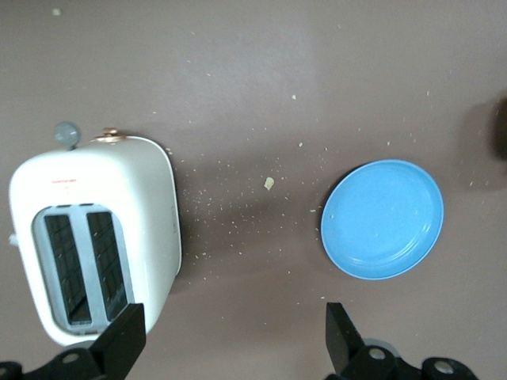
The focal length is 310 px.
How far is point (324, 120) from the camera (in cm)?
45.4
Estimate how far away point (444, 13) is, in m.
0.43
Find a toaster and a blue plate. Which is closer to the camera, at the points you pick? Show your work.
Toaster: at (93, 206), depth ≈ 30.1 cm
Blue plate: at (383, 215), depth ≈ 49.4 cm
Depths: 30.1 < 49.4
Closer: toaster
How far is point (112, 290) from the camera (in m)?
0.35
